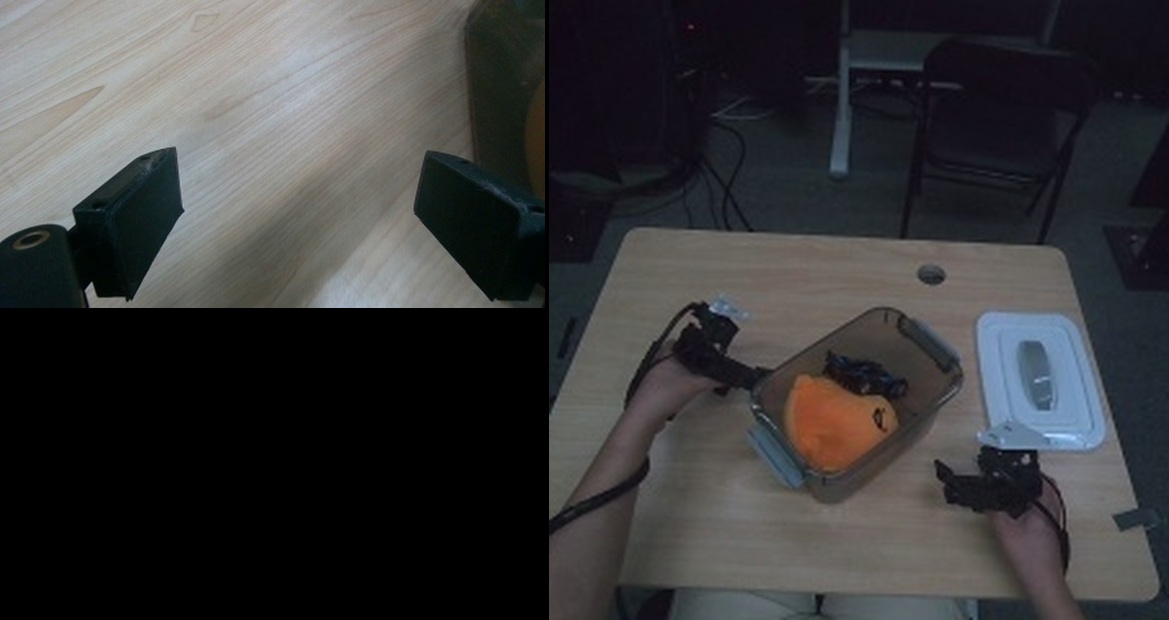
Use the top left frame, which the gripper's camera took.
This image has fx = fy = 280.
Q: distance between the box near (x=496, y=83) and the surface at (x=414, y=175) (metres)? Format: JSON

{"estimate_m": 0.088}

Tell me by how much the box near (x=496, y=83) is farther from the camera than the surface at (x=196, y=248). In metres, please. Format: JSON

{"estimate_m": 0.039}

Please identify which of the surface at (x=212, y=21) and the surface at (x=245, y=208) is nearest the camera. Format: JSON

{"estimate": "surface at (x=245, y=208)"}

